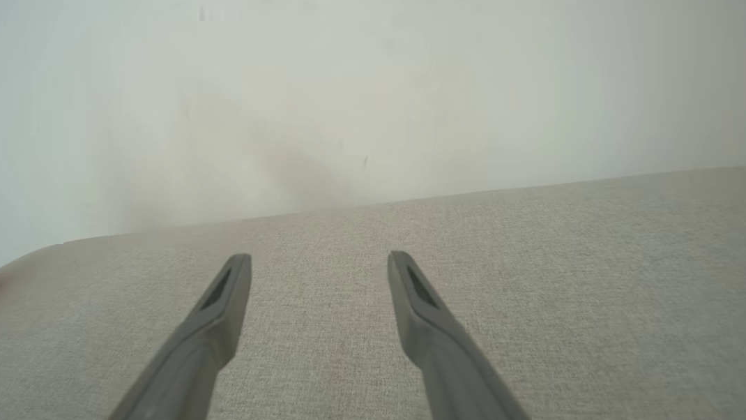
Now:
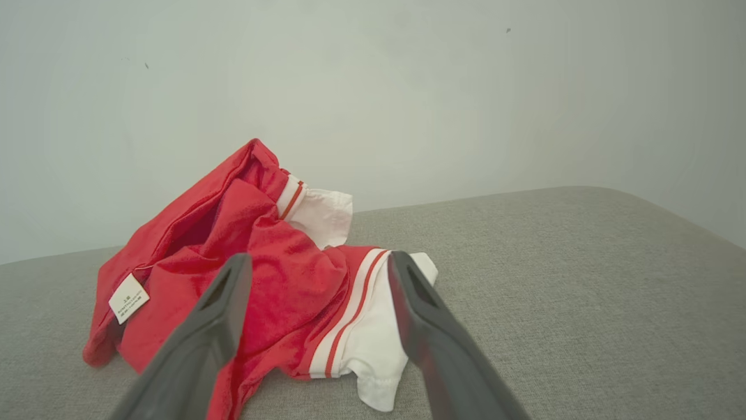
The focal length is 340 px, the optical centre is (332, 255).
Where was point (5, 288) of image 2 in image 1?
[50, 276]
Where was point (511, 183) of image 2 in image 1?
[668, 157]
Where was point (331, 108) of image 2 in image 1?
[426, 56]
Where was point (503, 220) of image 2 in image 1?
[709, 213]
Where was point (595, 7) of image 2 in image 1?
out of view
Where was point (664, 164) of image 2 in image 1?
out of view
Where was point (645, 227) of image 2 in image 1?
out of view
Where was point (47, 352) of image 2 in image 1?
[71, 377]
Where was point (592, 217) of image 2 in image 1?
out of view
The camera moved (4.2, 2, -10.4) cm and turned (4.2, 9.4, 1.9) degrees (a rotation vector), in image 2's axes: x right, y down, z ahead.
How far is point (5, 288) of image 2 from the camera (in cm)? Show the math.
In image 1: (50, 276)
Lens distortion: too large to triangulate
Depth by eye ≈ 43.9 cm
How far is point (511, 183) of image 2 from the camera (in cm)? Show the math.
In image 1: (668, 157)
Lens distortion: too large to triangulate
Depth by eye ≈ 61.8 cm
